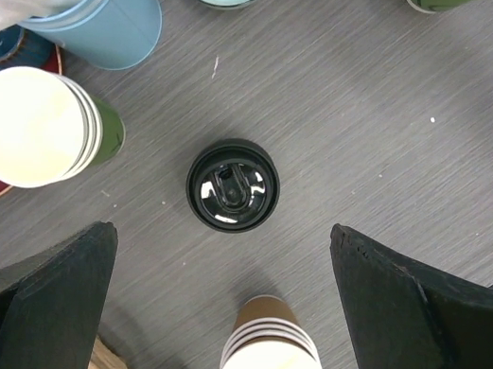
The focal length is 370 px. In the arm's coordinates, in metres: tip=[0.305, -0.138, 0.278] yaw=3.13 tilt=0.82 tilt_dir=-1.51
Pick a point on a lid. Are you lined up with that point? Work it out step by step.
Lid: pixel (233, 185)
Going straight down, the gripper lands at: (238, 191)
Offset right in the picture ≈ -0.005 m
Offset up in the picture ≈ 0.005 m
Picture right, in the arm's axes = (cos(yaw), sin(yaw)) = (cos(3.13), sin(3.13)) = (-1.000, 0.012)
Picture up, in the arm's axes = (-sin(yaw), cos(yaw)) = (-0.012, -1.000)
Move = offset right × picture right + offset up × picture up = -0.005 × (-1.000, 0.012) + 0.005 × (-0.012, -1.000) = (0.005, -0.005) m
New position = tip + move = (0.305, -0.138) + (0.005, -0.005) = (0.310, -0.143) m
Length of the move = √(0.005² + (-0.005)²) = 0.007 m
Lined up (within 0.02 m)? 0.007 < 0.02, so yes
